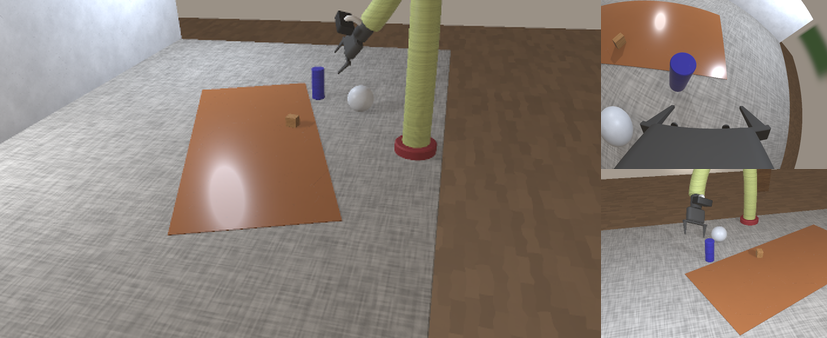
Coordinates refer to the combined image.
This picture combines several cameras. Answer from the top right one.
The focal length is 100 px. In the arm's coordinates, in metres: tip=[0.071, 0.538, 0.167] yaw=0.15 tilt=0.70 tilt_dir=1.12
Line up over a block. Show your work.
Block: at (619, 41)
Spot straight below the gripper: (690, 111)
Offset right in the image ≈ -0.198 m
Offset up in the image ≈ 0.123 m
Image right, in the arm's axes = (cos(yaw), sin(yaw)) = (cos(0.15), sin(0.15)) = (0.989, 0.149)
Image up, in the arm's axes = (-sin(yaw), cos(yaw)) = (-0.149, 0.989)
Move = offset right * image right + offset up * image up = -0.198 * (0.989, 0.149) + 0.123 * (-0.149, 0.989) = (-0.214, 0.092) m
Goal = tip + move = (0.071, 0.538) + (-0.214, 0.092) = (-0.143, 0.630) m
Length of the move = sqrt((-0.214)^2 + 0.092^2) = 0.233 m
Lined up before the move (within 0.02 m)? 0.233 >= 0.02, so no
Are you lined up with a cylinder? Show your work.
Cylinder: at (681, 70)
Spot straight below the gripper: (690, 111)
Offset right in the image ≈ -0.033 m
Offset up in the image ≈ 0.041 m
Image right, in the arm's axes = (cos(yaw), sin(yaw)) = (cos(0.15), sin(0.15)) = (0.989, 0.149)
Image up, in the arm's axes = (-sin(yaw), cos(yaw)) = (-0.149, 0.989)
Move = offset right * image right + offset up * image up = -0.033 * (0.989, 0.149) + 0.041 * (-0.149, 0.989) = (-0.039, 0.036) m
Goal = tip + move = (0.071, 0.538) + (-0.039, 0.036) = (0.032, 0.574) m
Length of the move = sqrt((-0.039)^2 + 0.036^2) = 0.053 m
Lined up (within 0.02 m)? 0.053 >= 0.02, so no
